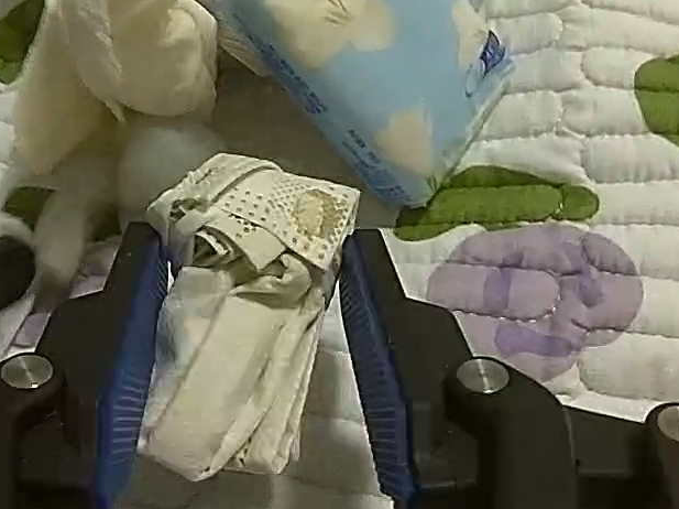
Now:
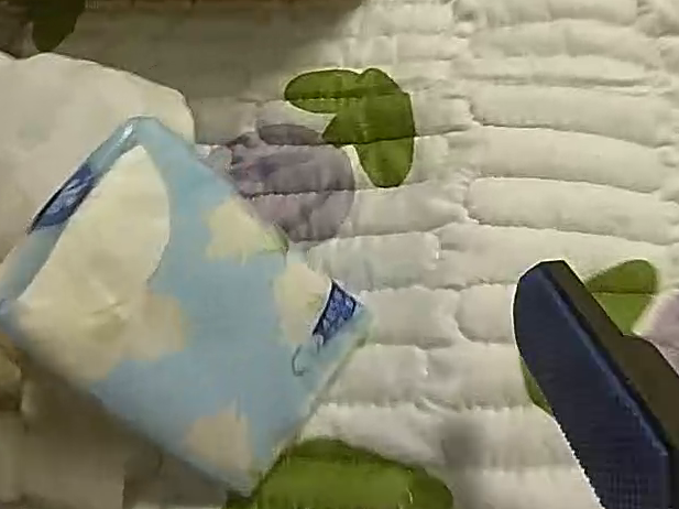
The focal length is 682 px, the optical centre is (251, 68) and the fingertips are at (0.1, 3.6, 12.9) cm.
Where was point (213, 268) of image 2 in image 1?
out of view
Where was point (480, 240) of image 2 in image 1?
[593, 18]
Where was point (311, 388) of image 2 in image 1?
[473, 115]
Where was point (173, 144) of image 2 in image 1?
out of view
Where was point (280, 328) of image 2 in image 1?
[457, 46]
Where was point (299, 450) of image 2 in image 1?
[458, 178]
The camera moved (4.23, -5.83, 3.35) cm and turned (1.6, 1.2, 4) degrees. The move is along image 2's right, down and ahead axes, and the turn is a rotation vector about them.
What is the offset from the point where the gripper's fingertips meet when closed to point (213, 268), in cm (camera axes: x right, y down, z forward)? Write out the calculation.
Same point in image 1: out of view, so can't triangulate
Depth by eye ≈ 13.1 cm
Right of the camera ≈ -0.8 cm
Down from the camera ≈ 4.0 cm
Offset = (right, down, depth) - fingertips = (-0.8, 4.0, 13.1) - (0.1, 3.6, 12.9) = (-0.9, 0.4, 0.2) cm
Would closing now pinch that exact spot? yes
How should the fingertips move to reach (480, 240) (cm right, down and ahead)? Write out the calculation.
Same point in image 1: (593, 18)
Lens distortion: too large to triangulate
Depth by eye ≈ 15.7 cm
Right of the camera ≈ 5.6 cm
Down from the camera ≈ 4.2 cm
Offset = (right, down, depth) - fingertips = (5.6, 4.2, 15.7) - (0.1, 3.6, 12.9) = (5.5, 0.6, 2.8) cm
Would closing now pinch that exact spot? no
